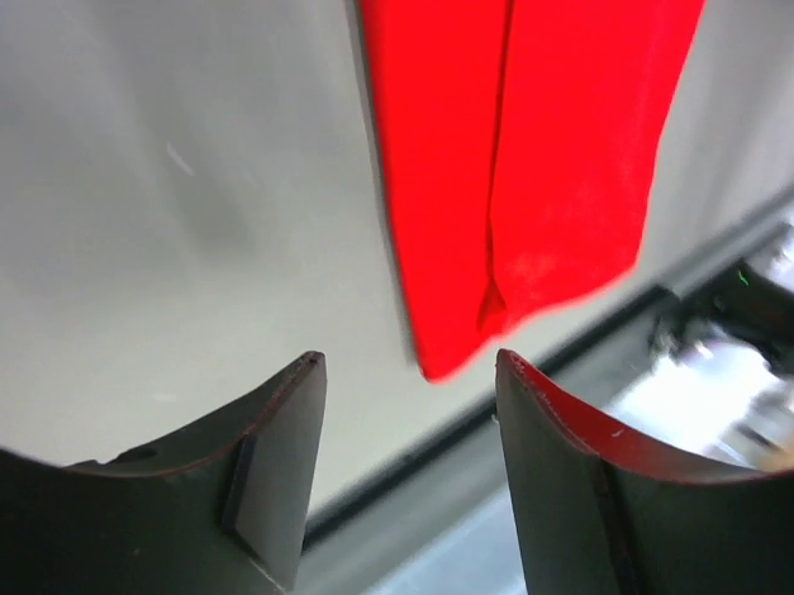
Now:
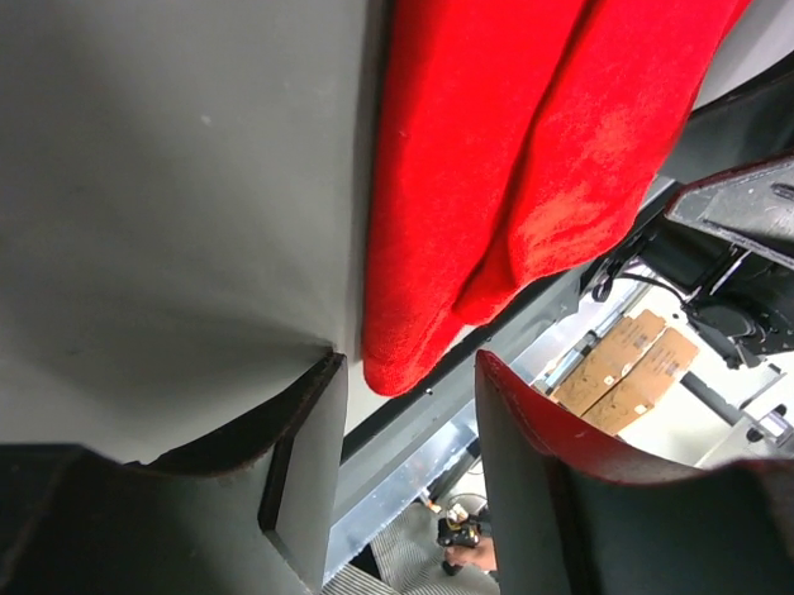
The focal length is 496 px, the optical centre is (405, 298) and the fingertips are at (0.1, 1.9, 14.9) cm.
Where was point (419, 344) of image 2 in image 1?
[449, 343]
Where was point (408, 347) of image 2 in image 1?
[439, 344]
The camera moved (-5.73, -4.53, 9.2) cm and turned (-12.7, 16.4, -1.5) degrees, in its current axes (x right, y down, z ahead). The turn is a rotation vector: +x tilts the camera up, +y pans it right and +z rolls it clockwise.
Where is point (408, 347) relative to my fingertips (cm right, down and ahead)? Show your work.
Same point in image 1: (439, 344)
Lens distortion: small
Corrected for the turn = (439, 344) rotated by (12.7, -16.4, 1.5) degrees = (295, 232)
Shift in y = 232 - 347 = -115 px
Pixels from centre = 232 - 298 = -66 px
Depth = (focal length * move down - pixels from centre * move ahead) / shift = (496 * (-4.53) - (-66) * 9.2) / (-115) = (-2246.88 - (-607.2)) / (-115) = -1639.68 / (-115) = 14.3 cm
Right of the camera = (x - centre x) * depth / focal length = (408 - 405) * 14.3 / 496 = 0.1 cm
Down from the camera = (y - centre y) * depth / focal length = (347 - 298) * 14.3 / 496 = 1.4 cm
Offset = (right, down, depth) - fingertips = (0.1, 1.4, 14.3) - (0.1, 1.9, 14.9) = (0.0, -0.5, -0.6) cm
If I closed now, would that point be between the fingertips? yes
